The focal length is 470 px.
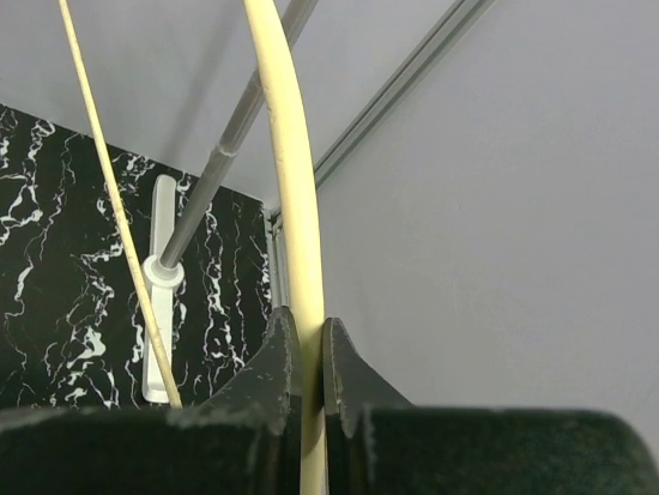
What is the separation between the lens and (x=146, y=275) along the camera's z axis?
0.627m

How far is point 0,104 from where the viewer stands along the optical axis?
67.2 centimetres

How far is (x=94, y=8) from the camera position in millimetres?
596

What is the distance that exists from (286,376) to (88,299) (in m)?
0.571

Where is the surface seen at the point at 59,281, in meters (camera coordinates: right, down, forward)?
(-0.335, 0.042, 0.570)

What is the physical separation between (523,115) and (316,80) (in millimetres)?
317

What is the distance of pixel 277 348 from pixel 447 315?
470mm

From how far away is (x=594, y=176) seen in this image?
45.8 centimetres

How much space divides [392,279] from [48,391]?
1.417ft

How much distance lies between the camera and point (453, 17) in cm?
65.6

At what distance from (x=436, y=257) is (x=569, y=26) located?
0.295 m

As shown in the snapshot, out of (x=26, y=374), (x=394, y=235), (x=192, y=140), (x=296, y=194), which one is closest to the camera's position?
(x=296, y=194)

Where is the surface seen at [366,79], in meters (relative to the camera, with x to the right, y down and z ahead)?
(0.056, -0.259, 0.734)

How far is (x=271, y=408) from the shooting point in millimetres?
77

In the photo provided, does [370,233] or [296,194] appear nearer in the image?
[296,194]

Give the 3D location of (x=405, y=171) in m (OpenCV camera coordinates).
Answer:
(0.109, -0.108, 0.680)

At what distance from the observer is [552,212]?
1.583 ft

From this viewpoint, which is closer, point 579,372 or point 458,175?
point 579,372

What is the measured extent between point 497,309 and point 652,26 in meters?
0.307

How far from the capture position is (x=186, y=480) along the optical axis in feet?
0.100

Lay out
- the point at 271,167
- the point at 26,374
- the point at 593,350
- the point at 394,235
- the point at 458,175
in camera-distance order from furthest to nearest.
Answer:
the point at 271,167 → the point at 394,235 → the point at 458,175 → the point at 26,374 → the point at 593,350

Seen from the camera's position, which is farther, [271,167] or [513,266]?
[271,167]

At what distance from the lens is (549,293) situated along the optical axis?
1.517ft
